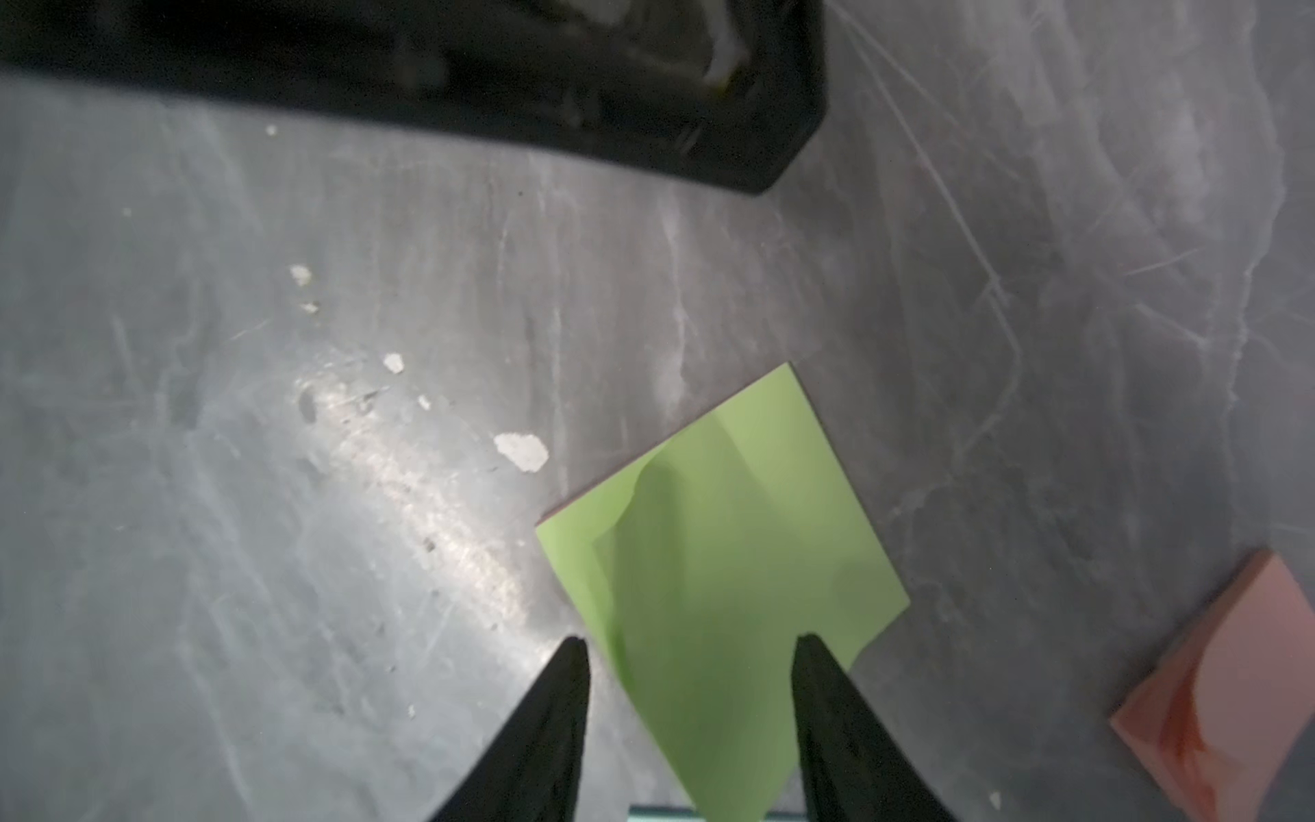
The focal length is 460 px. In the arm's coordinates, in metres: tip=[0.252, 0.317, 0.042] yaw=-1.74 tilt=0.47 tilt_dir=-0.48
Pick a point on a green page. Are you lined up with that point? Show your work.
Green page: pixel (719, 552)
Spot straight below the gripper: (665, 601)
Gap right in the picture ≈ 0.014 m
Gap up in the picture ≈ 0.012 m
Picture right, in the arm's axes = (cos(yaw), sin(yaw)) = (cos(-1.74), sin(-1.74)) = (-0.168, -0.986)
Picture up, in the arm's axes = (-sin(yaw), cos(yaw)) = (0.986, -0.168)
Move = gap right * picture right + gap up * picture up = 0.014 * (-0.168, -0.986) + 0.012 * (0.986, -0.168) = (0.009, -0.016) m
Goal = tip + move = (0.252, 0.317) + (0.009, -0.016) = (0.261, 0.301) m
Distance to move = sqrt(0.009^2 + (-0.016)^2) = 0.018 m
Lined up (within 0.02 m)? 0.018 < 0.02, so yes
